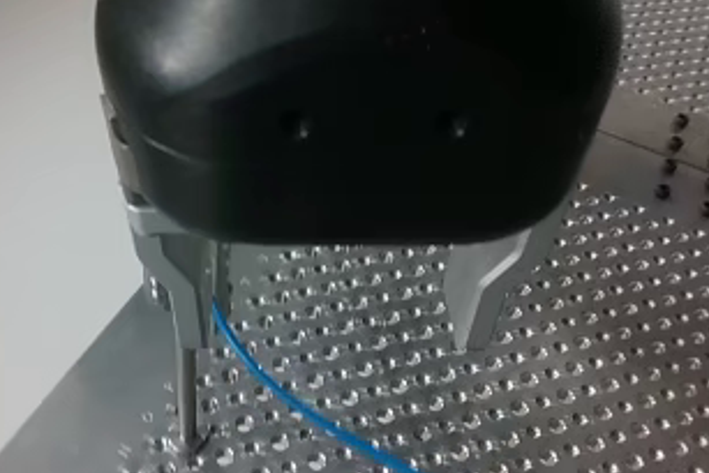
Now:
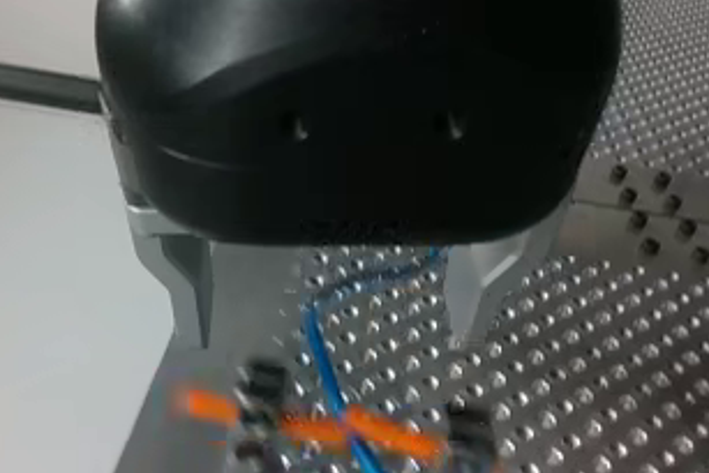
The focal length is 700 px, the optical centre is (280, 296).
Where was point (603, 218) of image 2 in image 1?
[637, 159]
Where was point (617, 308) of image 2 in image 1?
[597, 234]
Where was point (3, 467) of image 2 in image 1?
[101, 234]
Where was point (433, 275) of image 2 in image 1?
hidden
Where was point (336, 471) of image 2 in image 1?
[309, 291]
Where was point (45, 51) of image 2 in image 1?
out of view
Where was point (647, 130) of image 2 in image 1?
out of view
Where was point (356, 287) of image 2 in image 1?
hidden
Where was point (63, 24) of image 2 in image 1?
out of view
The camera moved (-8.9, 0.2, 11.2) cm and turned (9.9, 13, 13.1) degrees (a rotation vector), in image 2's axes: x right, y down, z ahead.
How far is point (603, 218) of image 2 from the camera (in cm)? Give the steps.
Match in image 1: (637, 159)
Lens distortion: small
Corrected for the turn = (637, 159) rotated by (-9.9, -13, -13.1) degrees = (427, 235)
Disparity in x = 427 − 603 = -176 px
Pixels from centre = 427 − 280 = 147 px
Depth = (focal length × move right − pixels from centre × move ahead) / disparity = (700 × (-8.9) − 147 × 11.2) / (-176) = (-6230 − 1646.4) / (-176) = -7876.4 / (-176) = 44.8 cm
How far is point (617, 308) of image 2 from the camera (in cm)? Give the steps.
Match in image 1: (597, 234)
Lens distortion: small
Corrected for the turn = (597, 234) rotated by (-9.9, -13, -13.1) degrees = (413, 307)
Disparity in x = 413 − 617 = -204 px
Pixels from centre = 413 − 280 = 133 px
Depth = (focal length × move right − pixels from centre × move ahead) / disparity = (700 × (-8.9) − 133 × 11.2) / (-204) = (-6230 − 1489.6) / (-204) = -7719.6 / (-204) = 37.8 cm
